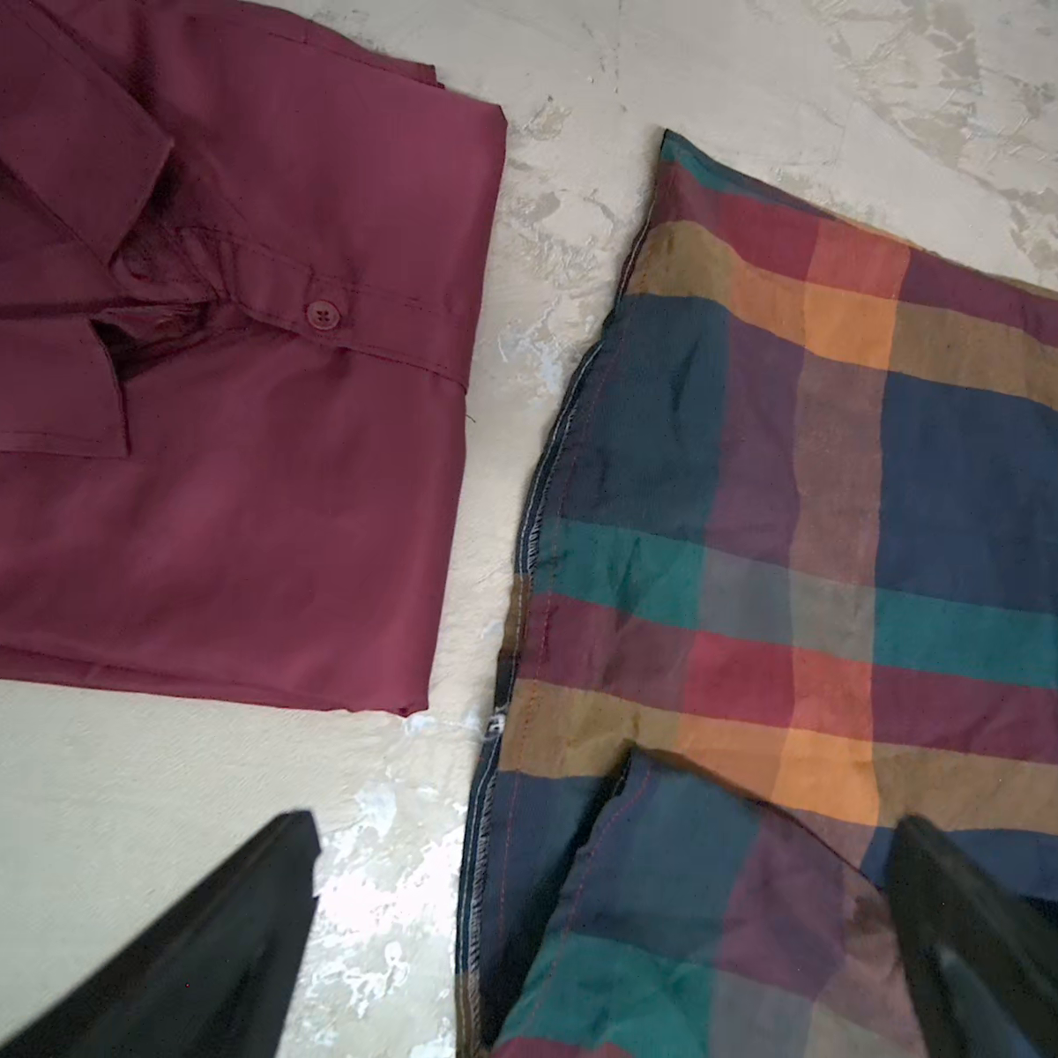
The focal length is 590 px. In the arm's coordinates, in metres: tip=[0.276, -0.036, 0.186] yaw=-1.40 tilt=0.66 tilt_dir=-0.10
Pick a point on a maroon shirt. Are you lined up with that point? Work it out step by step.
Maroon shirt: at (131, 482)
Going straight down, the gripper lands at: (517, 710)
Gap right in the image ≈ -0.145 m
Gap up in the image ≈ 0.083 m
Image right, in the arm's axes = (cos(yaw), sin(yaw)) = (cos(-1.40), sin(-1.40)) = (0.170, -0.985)
Image up, in the arm's axes = (-sin(yaw), cos(yaw)) = (0.985, 0.170)
Move = gap right × image right + gap up × image up = -0.145 × (0.170, -0.985) + 0.083 × (0.985, 0.170) = (0.057, 0.157) m
Goal = tip + move = (0.276, -0.036) + (0.057, 0.157) = (0.333, 0.121) m
Distance to move = √(0.057² + 0.157²) = 0.167 m
Lined up (within 0.02 m)? 0.167 ≥ 0.02, so no
